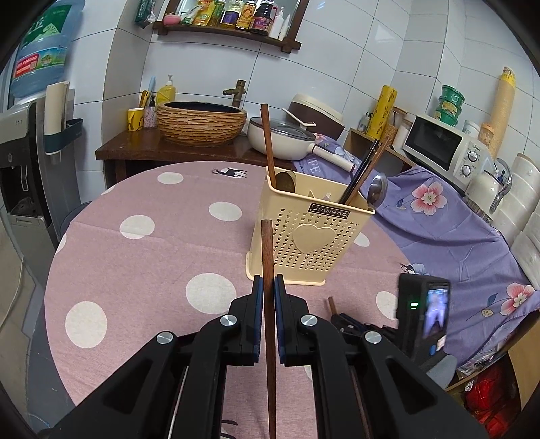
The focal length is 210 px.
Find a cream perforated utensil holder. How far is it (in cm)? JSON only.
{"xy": [314, 230], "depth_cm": 25.1}
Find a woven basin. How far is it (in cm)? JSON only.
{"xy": [188, 124], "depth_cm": 60.8}
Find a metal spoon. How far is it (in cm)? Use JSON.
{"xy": [377, 189], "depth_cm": 23.4}
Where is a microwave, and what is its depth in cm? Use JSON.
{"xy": [424, 140], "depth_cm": 74.8}
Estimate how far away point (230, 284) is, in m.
0.290
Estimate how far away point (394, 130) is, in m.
0.942
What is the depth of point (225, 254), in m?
0.333
